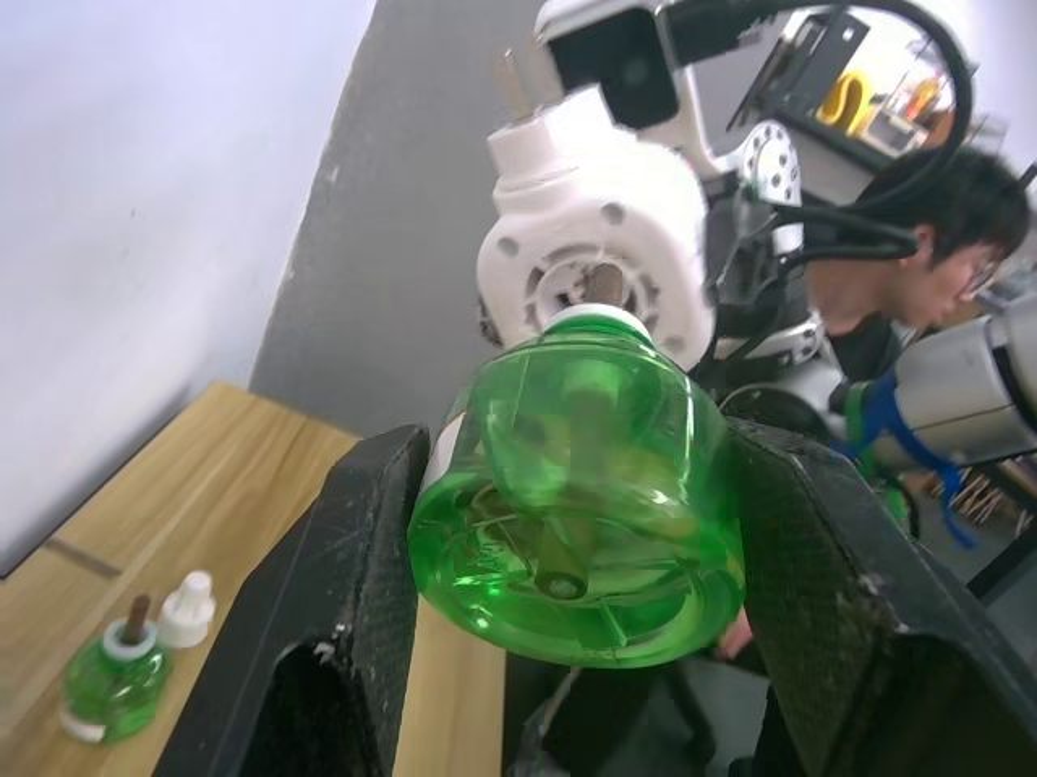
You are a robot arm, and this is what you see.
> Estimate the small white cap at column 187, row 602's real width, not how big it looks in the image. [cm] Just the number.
2.8
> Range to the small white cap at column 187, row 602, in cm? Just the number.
32.9
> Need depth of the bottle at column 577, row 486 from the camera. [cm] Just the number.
7.3
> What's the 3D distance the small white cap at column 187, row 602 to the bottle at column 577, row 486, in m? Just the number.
0.328
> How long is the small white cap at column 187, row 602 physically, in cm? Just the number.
4.4
